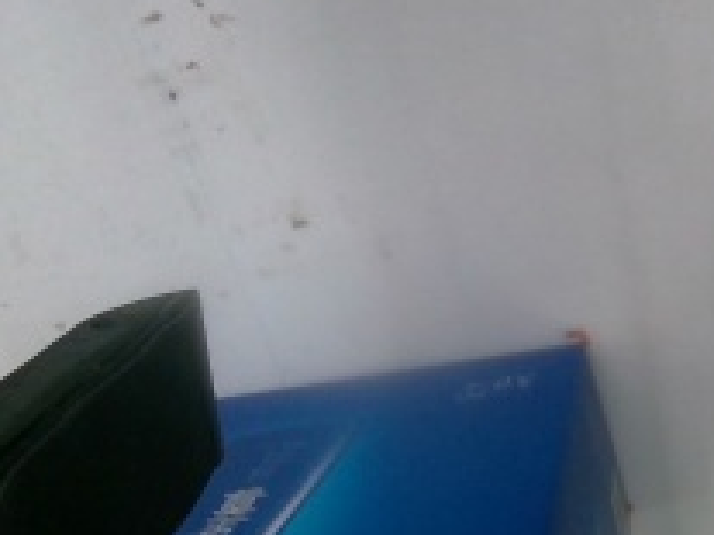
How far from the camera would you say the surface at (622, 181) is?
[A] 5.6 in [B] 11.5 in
B
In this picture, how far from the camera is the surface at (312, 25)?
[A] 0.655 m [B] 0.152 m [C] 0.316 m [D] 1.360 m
C
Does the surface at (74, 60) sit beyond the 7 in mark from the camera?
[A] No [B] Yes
B
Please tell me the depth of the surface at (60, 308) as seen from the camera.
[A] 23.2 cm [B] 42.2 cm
B
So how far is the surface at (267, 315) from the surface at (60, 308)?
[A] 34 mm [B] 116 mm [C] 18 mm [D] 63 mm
B
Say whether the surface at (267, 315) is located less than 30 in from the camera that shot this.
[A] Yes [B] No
A
